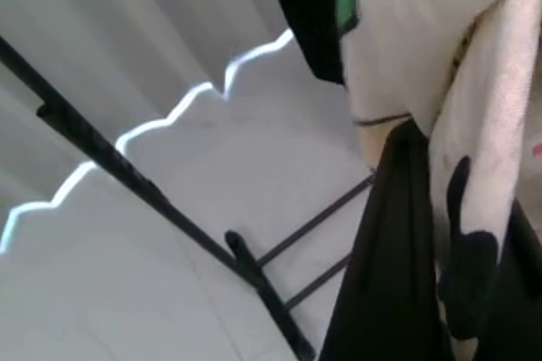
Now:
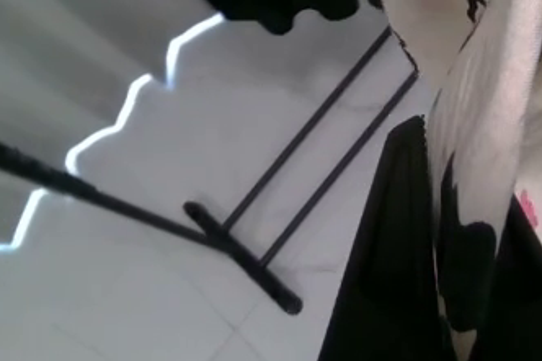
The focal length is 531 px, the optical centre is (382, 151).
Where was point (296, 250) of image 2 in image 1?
[321, 303]
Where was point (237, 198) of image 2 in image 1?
[276, 239]
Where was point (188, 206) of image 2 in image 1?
[229, 235]
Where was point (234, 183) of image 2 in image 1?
[276, 225]
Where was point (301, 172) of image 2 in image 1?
[341, 229]
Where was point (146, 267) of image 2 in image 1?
[175, 282]
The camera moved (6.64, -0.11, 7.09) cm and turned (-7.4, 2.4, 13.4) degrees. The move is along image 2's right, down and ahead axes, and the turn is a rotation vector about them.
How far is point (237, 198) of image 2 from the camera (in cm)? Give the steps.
In image 1: (276, 239)
Lens distortion: small
With the camera's turn undone = (276, 239) rotated by (7.4, -2.4, -13.4) degrees = (270, 195)
Shift in x = 270 - 237 = 33 px
Pixels from centre = 270 - 382 = -112 px
Depth = (focal length * move right - pixels from centre * move ahead) / shift = (531 * 6.64 - (-112) * 7.09) / 33 = (3525.84 - (-794.08)) / 33 = 4319.92 / 33 = 130.9 cm
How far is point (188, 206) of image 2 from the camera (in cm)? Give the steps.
In image 1: (229, 235)
Lens distortion: small
With the camera's turn undone = (229, 235) rotated by (7.4, -2.4, -13.4) degrees = (223, 202)
Shift in x = 223 - 188 = 35 px
Pixels from centre = 223 - 382 = -159 px
Depth = (focal length * move right - pixels from centre * move ahead) / shift = (531 * 6.64 - (-159) * 7.09) / 35 = (3525.84 - (-1127.31)) / 35 = 4653.15 / 35 = 132.9 cm
